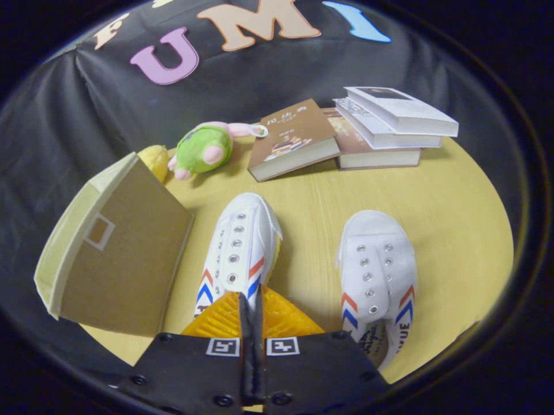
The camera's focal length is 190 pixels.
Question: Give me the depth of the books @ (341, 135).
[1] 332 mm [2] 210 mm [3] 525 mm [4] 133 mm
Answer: 1

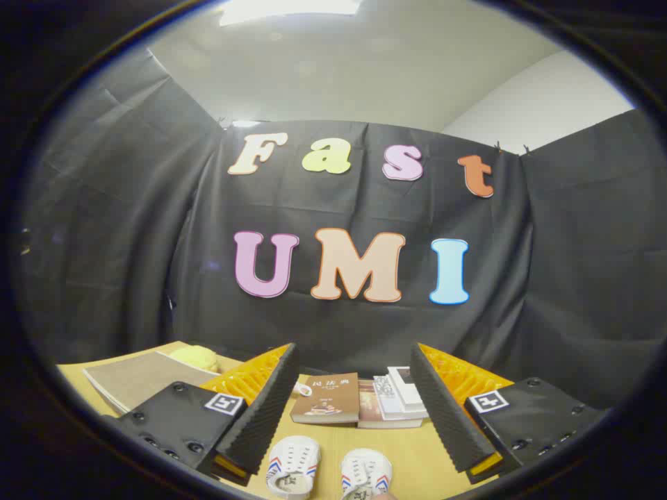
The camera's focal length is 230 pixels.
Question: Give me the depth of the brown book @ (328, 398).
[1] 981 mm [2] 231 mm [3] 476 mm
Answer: 3

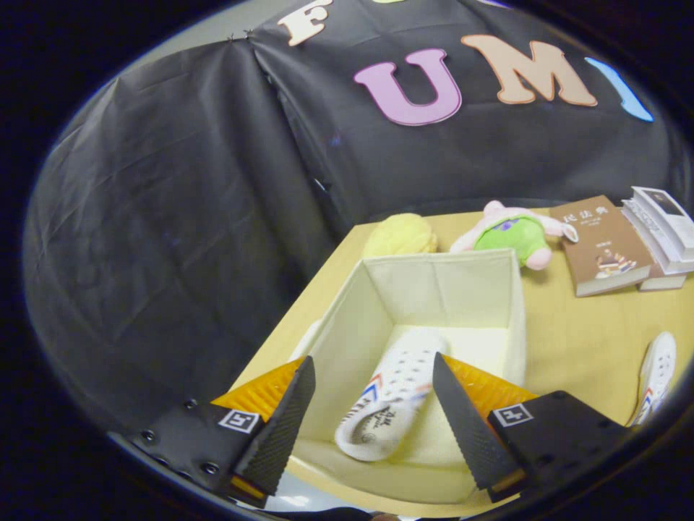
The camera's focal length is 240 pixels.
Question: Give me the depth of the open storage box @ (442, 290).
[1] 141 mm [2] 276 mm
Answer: 2

